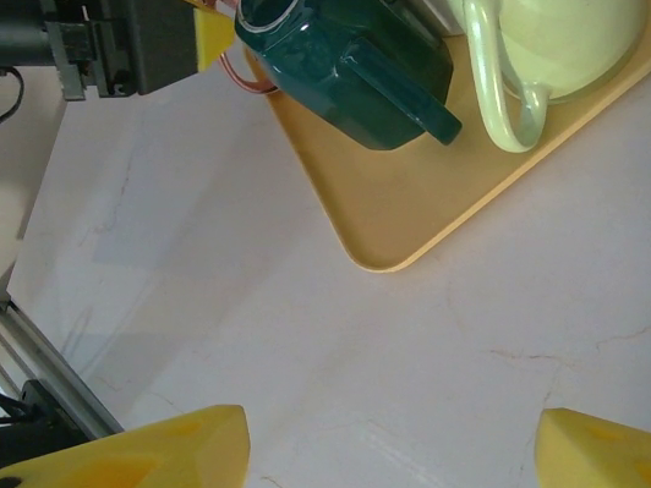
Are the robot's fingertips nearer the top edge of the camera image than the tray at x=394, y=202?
No.
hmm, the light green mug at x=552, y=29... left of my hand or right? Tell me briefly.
The answer is right.
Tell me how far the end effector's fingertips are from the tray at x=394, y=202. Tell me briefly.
Close to 221 millimeters.
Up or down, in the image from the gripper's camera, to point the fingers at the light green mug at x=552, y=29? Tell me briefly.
Move up in the image.
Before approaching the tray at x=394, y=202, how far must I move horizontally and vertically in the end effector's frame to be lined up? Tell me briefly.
You'd move 2 millimeters to the right and 34 millimeters down.
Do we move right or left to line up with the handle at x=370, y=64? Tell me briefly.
Hmm, left.
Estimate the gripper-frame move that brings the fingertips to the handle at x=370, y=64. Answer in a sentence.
Go 11 millimeters to the left, 51 millimeters up and 180 millimeters forward.
